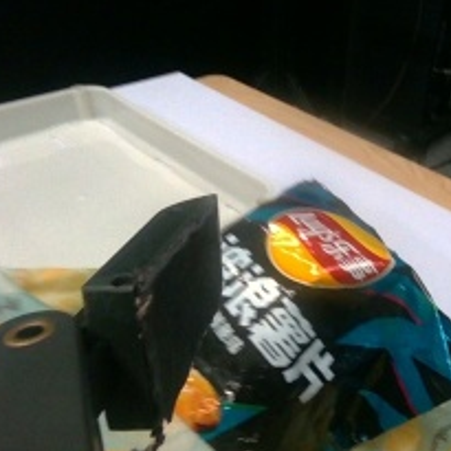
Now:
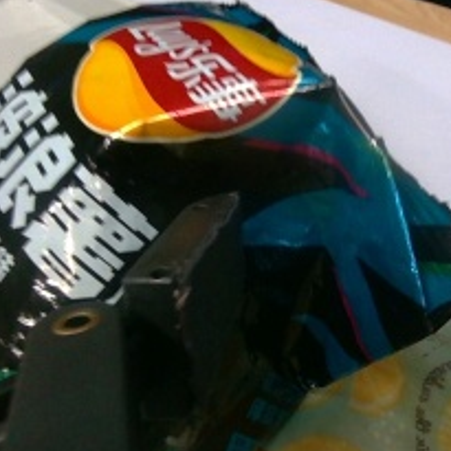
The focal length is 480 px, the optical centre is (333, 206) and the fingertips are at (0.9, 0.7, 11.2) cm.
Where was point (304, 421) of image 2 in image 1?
out of view
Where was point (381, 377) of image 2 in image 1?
[405, 436]
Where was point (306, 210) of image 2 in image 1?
[382, 327]
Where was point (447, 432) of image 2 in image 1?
out of view
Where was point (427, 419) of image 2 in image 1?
out of view
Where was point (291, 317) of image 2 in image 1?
[358, 392]
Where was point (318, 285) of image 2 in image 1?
[380, 371]
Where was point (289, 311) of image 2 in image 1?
[358, 387]
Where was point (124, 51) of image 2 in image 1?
[292, 231]
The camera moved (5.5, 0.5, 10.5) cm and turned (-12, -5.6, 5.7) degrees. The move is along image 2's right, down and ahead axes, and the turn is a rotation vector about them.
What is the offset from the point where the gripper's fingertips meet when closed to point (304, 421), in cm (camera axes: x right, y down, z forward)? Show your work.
Match in image 1: out of view, so can't triangulate
Depth ≈ 15.6 cm
Right of the camera = (x - centre x) × depth / focal length = (304 - 333) × 15.6 / 480 = -0.9 cm
Down from the camera = (y - centre y) × depth / focal length = (421 - 206) × 15.6 / 480 = 7.0 cm
Offset = (right, down, depth) - fingertips = (-0.9, 7.0, 15.6) - (0.9, 0.7, 11.2) = (-1.8, 6.3, 4.4) cm
If I closed now, would that point be between the fingertips? no
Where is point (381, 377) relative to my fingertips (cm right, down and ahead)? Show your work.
Match in image 1: (405, 436)
Lens distortion: small
Corrected for the turn = (405, 436) rotated by (12, 5.6, -5.7) degrees = (464, 316)
Disparity in x = 464 - 381 = 83 px
Pixels from centre = 464 - 333 = 131 px
Depth = (focal length × move right - pixels from centre × move ahead) / disparity = (480 × 5.5 - 131 × 10.5) / 83 = (2640 - 1375.5) / 83 = 1264.5 / 83 = 15.2 cm
Right of the camera = (x - centre x) × depth / focal length = (381 - 333) × 15.2 / 480 = 1.5 cm
Down from the camera = (y - centre y) × depth / focal length = (377 - 206) × 15.2 / 480 = 5.4 cm
Offset = (right, down, depth) - fingertips = (1.5, 5.4, 15.2) - (0.9, 0.7, 11.2) = (0.6, 4.7, 4.0) cm
If I closed now, would that point be between the fingertips? no
